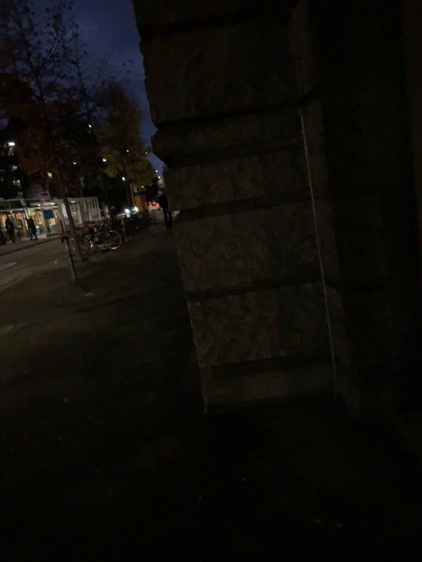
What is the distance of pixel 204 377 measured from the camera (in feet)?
9.94

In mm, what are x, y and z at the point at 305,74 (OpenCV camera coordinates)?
(538, -1129, 2646)

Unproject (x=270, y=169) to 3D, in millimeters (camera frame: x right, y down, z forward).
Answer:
(355, -623, 2760)

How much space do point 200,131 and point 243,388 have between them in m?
1.62

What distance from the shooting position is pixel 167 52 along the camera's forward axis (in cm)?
265

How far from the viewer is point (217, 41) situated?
2.64 m

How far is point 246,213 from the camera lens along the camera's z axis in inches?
110

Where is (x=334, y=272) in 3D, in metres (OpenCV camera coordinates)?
(0.68, -0.01, 2.58)

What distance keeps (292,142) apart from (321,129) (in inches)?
15.7

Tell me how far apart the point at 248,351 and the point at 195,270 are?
0.62 meters

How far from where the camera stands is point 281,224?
111 inches

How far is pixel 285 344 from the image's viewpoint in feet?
9.77

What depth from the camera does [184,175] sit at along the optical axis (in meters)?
2.76

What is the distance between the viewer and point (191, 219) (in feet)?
9.18

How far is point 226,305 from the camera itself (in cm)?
293
